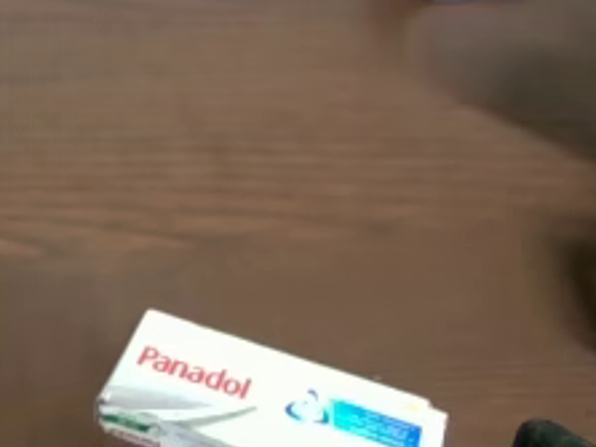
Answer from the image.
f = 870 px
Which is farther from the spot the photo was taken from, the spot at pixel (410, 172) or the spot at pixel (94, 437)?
the spot at pixel (410, 172)
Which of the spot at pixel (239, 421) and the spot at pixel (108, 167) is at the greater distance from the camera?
the spot at pixel (108, 167)
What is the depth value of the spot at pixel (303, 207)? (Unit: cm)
about 46 centimeters
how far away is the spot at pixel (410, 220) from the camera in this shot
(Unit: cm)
about 46 centimeters
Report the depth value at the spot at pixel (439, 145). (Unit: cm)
about 50 centimeters
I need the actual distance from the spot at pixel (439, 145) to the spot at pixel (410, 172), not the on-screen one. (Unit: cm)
about 3 centimeters
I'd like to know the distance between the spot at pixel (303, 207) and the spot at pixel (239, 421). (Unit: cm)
about 14 centimeters
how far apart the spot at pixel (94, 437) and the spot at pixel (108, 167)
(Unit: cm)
about 16 centimeters
